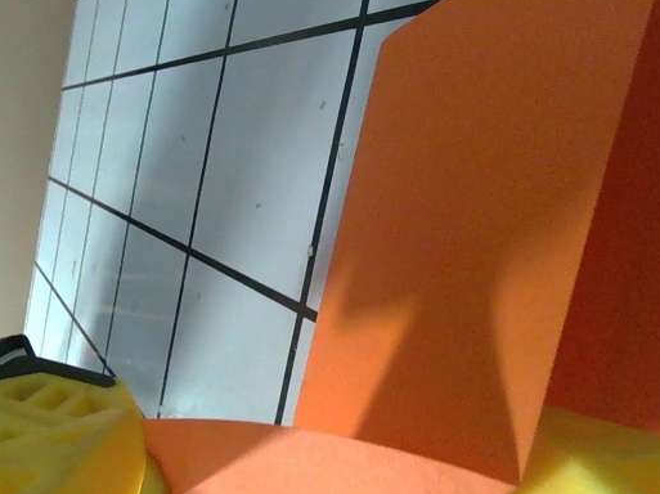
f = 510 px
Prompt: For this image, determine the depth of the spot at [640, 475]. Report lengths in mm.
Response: Approximately 71 millimetres.

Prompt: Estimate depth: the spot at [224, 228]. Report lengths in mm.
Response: Roughly 228 millimetres.

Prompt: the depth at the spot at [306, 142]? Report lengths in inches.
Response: Somewhere near 7.3 inches.

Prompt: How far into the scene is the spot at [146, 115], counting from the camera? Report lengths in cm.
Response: 32.6 centimetres or so.

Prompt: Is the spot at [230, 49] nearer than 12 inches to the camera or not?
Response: Yes.

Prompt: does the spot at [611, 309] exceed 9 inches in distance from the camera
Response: No.

